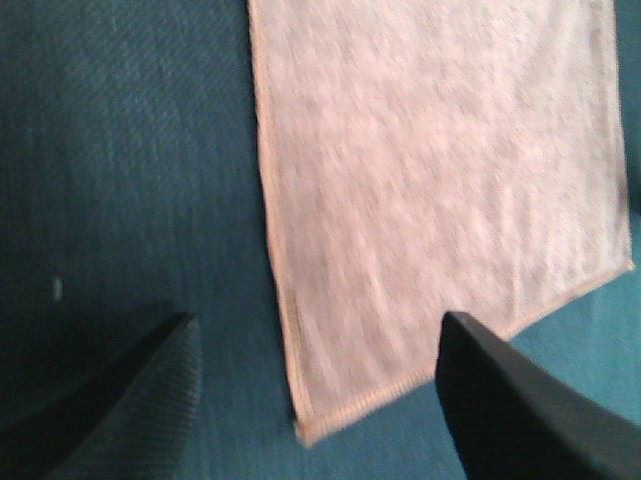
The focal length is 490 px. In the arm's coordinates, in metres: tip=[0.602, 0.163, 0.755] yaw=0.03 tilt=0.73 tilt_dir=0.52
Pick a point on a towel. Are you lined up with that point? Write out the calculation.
Towel: at (432, 191)
Going straight down, the gripper lands at: (240, 317)
Gap right in the picture ≈ 0.098 m
Gap up in the picture ≈ 0.040 m
Picture right, in the arm's axes = (cos(yaw), sin(yaw)) = (cos(0.03), sin(0.03)) = (1.000, 0.030)
Picture up, in the arm's axes = (-sin(yaw), cos(yaw)) = (-0.030, 1.000)
Move = gap right * picture right + gap up * picture up = 0.098 * (1.000, 0.030) + 0.040 * (-0.030, 1.000) = (0.097, 0.043) m
New position = tip + move = (0.602, 0.163) + (0.097, 0.043) = (0.699, 0.206) m
Distance to move = sqrt(0.097^2 + 0.043^2) = 0.106 m
Lined up (within 0.02 m)? 0.106 >= 0.02, so no
